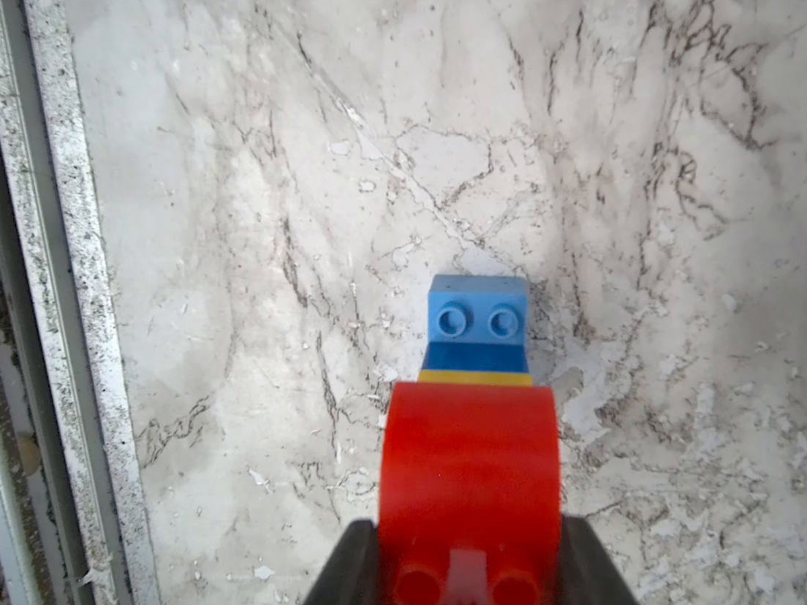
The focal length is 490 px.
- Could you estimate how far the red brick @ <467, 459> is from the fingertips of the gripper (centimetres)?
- 2.5 cm
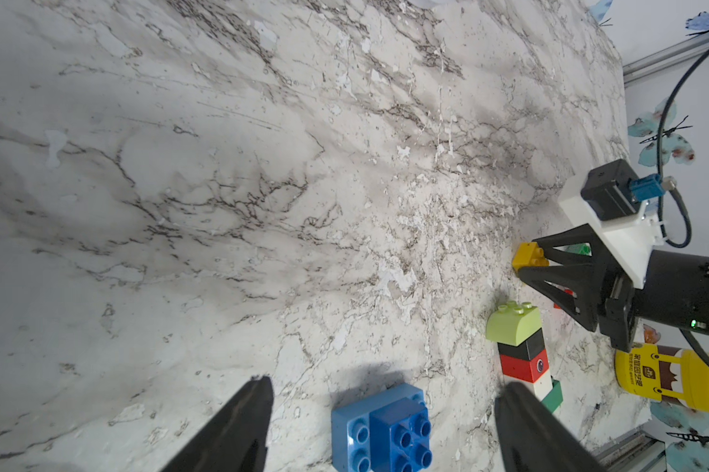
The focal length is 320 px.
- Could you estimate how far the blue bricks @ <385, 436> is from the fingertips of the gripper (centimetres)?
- 11.5 cm
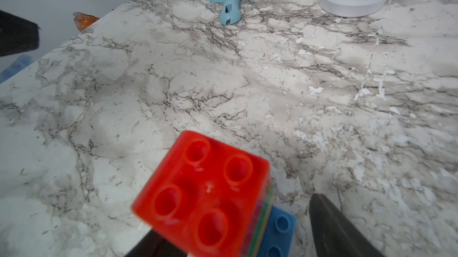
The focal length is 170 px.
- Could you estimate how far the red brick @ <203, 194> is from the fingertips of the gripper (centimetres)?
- 4.1 cm
